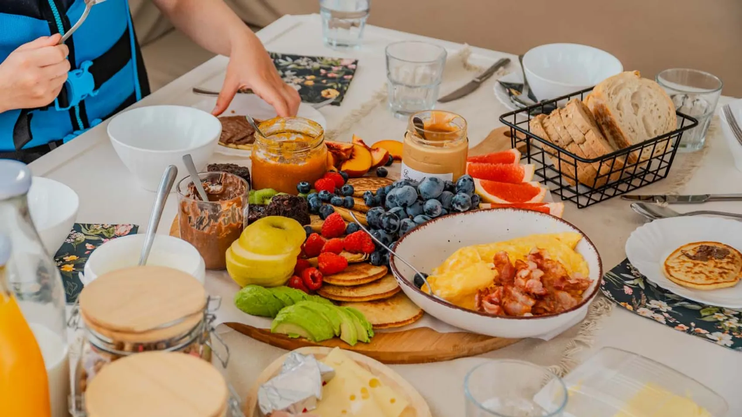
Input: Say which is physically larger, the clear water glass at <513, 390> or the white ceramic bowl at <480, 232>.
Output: The white ceramic bowl comes out bigger.
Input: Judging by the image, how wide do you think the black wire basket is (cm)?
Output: Probably around 20.9 cm.
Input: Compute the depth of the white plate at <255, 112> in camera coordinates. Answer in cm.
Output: Around 156.3 cm.
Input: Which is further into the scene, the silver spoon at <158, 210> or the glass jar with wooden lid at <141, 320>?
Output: The farther one is the silver spoon.
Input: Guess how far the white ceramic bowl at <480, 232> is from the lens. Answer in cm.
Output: Roughly 123.9 cm.
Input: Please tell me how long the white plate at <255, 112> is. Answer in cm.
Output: 19.2 cm end to end.
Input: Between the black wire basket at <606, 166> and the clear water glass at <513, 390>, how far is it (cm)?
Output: Estimated: 51.6 cm.
